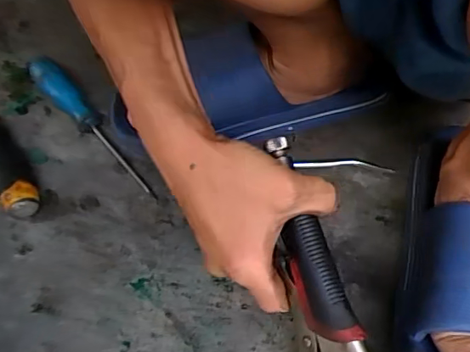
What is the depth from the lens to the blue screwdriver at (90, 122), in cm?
47.0
